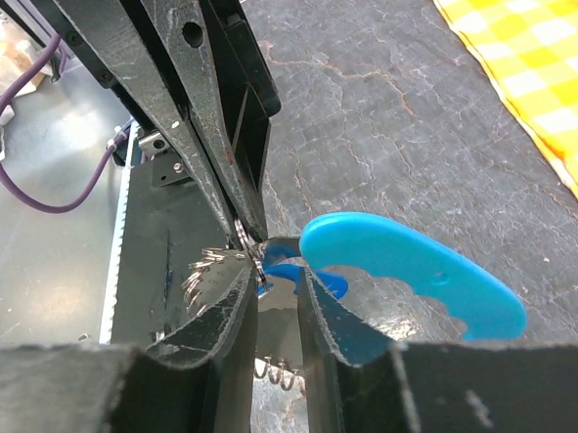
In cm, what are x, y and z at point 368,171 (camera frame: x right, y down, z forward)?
(6.9, -3.9, 33.5)

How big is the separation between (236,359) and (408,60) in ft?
1.269

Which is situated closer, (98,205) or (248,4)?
(98,205)

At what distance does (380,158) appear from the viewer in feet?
1.110

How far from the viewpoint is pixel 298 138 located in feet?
1.262

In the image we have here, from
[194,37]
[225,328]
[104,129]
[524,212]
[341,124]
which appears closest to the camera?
[225,328]

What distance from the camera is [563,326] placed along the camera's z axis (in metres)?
0.227

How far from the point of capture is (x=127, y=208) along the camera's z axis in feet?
1.330

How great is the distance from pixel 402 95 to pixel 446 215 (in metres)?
0.142

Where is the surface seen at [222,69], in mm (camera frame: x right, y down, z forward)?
(-30, -67, 175)

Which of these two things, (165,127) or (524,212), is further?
(524,212)

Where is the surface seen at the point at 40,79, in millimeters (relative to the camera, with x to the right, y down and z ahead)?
(-426, -235, 649)

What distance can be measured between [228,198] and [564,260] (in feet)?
0.745

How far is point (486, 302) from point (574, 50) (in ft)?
0.951

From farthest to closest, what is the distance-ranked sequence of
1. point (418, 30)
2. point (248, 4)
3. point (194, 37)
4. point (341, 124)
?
point (248, 4) → point (418, 30) → point (341, 124) → point (194, 37)

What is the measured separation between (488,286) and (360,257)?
0.055 m

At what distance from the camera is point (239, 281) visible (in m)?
0.129

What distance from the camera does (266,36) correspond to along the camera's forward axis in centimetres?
50.7

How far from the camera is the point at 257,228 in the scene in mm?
147

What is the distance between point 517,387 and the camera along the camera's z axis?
0.032 metres

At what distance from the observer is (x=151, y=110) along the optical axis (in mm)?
146

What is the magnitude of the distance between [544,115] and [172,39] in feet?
0.960
